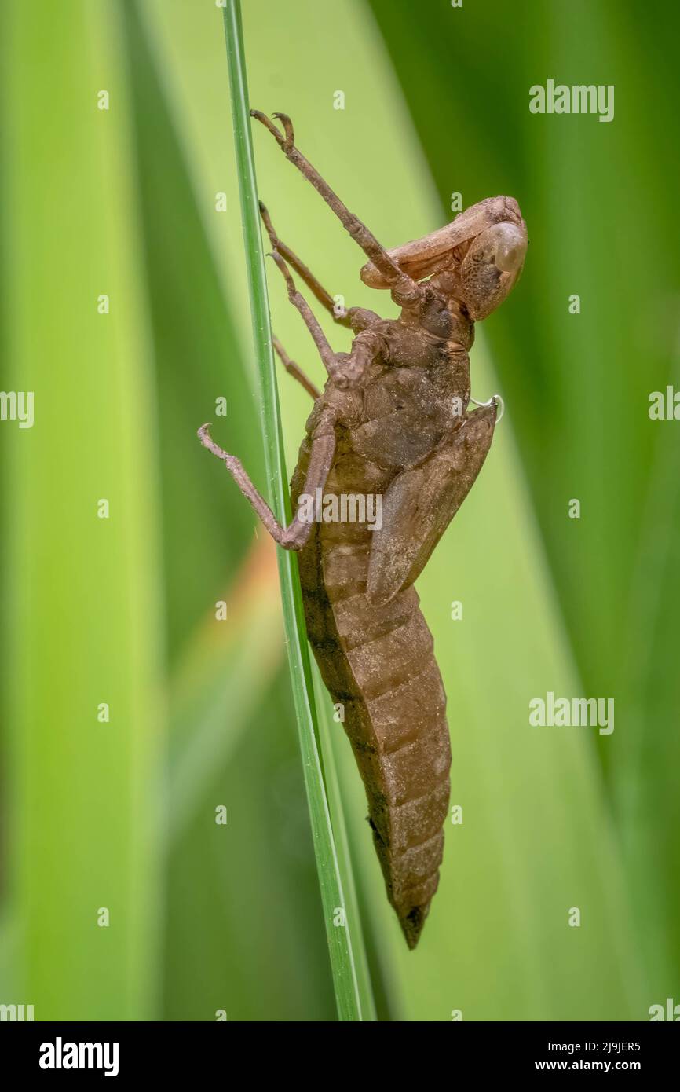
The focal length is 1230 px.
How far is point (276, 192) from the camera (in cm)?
7.3
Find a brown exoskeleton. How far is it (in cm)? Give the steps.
Pixel: (422, 490)
Opposite edges: (290, 123), (408, 943)
Apparent size = sqrt((408 - 290)^2 + (943 - 123)^2) = 828 px
True size ≈ 4.6 cm
Depth = focal length * true size / apparent size = 1230 * 4.6 / 828 = 6.8 cm
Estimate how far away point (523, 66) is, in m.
0.075
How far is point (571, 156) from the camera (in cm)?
7.6
